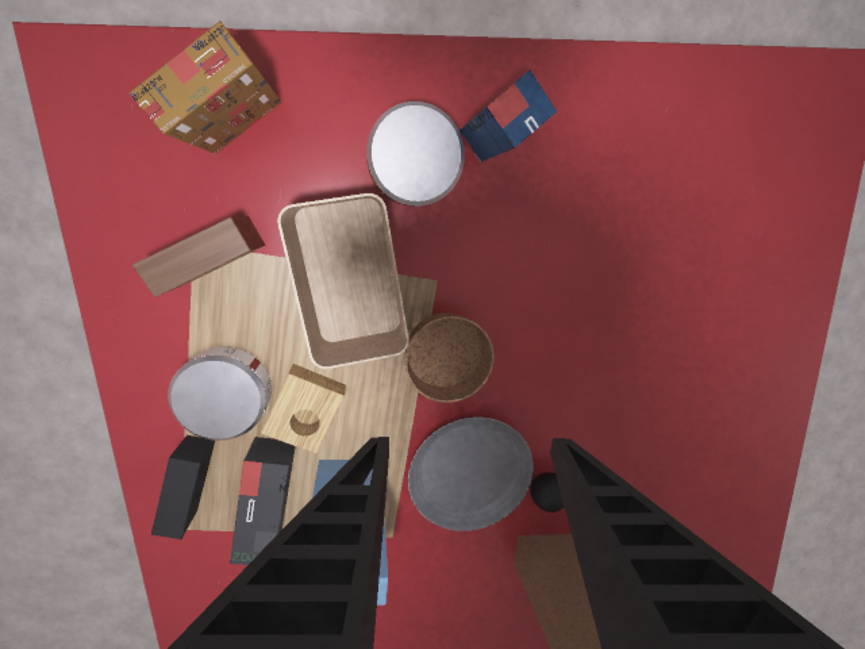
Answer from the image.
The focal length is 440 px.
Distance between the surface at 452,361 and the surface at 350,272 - 0.139m
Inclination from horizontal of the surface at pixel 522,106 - 0 deg
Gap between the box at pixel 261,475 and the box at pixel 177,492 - 0.038m
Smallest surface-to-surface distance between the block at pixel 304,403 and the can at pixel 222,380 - 0.005m
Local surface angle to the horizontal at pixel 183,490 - 0 deg
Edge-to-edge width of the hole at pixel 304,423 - 0.028m
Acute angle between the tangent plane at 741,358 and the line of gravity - 90 deg
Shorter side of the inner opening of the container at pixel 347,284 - 0.080m
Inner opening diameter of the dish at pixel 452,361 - 0.085m
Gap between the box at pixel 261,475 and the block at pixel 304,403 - 0.011m
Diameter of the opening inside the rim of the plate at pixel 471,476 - 0.139m
